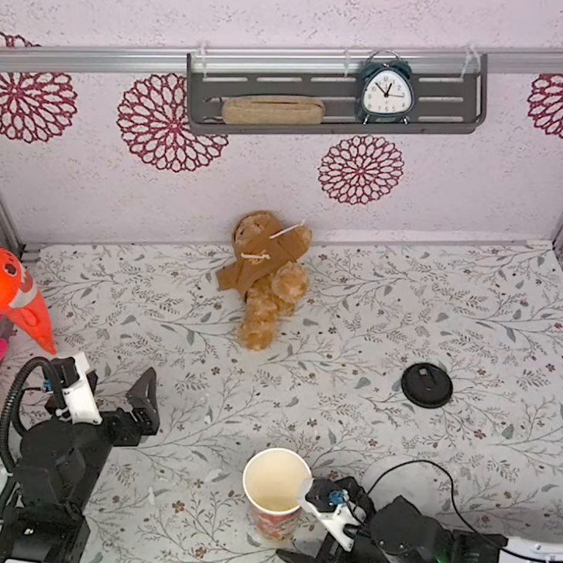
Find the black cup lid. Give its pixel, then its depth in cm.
(426, 385), 100.7 cm
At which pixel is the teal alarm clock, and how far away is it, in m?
(386, 93), 0.916 m
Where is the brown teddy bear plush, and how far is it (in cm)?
(266, 265), 109.1 cm
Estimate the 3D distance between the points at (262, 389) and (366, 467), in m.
0.221
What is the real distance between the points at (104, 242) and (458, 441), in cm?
82.1
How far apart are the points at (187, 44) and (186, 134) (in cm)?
17.2
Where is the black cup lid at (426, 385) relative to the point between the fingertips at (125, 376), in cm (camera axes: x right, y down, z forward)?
47.8, 4.2, 20.1
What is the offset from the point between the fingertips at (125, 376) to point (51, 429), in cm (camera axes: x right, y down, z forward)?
-3.5, 3.2, -18.4
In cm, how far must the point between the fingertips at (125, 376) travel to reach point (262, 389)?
28.9
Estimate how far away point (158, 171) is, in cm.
113.9
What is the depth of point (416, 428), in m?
0.975
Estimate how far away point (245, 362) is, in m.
1.053
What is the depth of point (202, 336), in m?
1.093
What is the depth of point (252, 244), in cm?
111.8
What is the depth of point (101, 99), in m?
1.014
